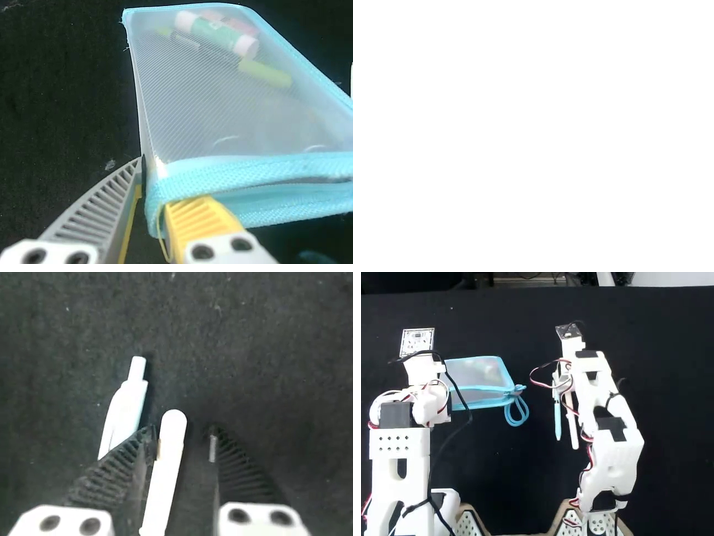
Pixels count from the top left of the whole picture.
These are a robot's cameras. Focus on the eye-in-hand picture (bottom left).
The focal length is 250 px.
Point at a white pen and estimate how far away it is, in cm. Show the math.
Pixel: (168, 461)
Edge pixels: (152, 471), (177, 476)
Size in the image = √((177 - 152)² + (476 - 471)²) = 25 px
Actual size ≈ 1.3 cm
Distance from the camera = focal length · actual size / size in the image = 250 · 1.3 / 25 = 13.0 cm
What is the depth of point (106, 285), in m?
0.11
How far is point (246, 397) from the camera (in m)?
0.12
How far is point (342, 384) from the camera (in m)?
0.12
